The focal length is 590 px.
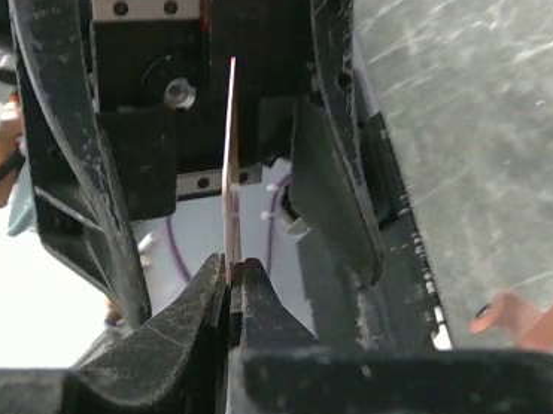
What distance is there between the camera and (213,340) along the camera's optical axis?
0.091 meters

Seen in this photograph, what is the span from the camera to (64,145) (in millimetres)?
193

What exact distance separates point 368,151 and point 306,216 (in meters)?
0.275

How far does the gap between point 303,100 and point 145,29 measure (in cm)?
7.1

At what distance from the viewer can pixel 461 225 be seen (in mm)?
410

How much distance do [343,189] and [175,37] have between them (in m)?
0.092

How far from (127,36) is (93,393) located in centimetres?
20.9

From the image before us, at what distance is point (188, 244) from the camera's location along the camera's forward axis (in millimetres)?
753

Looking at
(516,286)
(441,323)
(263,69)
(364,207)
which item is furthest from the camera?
(441,323)

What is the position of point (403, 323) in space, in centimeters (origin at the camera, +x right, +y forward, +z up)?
(8.9, 41.9, -8.3)

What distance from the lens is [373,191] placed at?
0.494 meters

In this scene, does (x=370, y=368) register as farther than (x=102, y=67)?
No

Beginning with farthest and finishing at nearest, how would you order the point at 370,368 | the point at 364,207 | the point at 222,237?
the point at 222,237 → the point at 364,207 → the point at 370,368

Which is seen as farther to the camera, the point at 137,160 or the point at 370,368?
the point at 137,160

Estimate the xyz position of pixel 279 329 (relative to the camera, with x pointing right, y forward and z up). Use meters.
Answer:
(0.000, 0.093, -0.019)

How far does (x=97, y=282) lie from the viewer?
205 millimetres

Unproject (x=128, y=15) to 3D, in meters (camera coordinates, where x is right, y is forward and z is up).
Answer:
(-0.057, 0.223, 0.074)

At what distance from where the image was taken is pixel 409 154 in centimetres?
48.1

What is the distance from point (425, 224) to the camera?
439 mm

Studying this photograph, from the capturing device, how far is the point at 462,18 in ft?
1.596

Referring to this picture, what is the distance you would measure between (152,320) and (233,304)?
0.054 ft

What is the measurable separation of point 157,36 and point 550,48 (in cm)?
29.4

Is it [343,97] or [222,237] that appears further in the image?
[222,237]
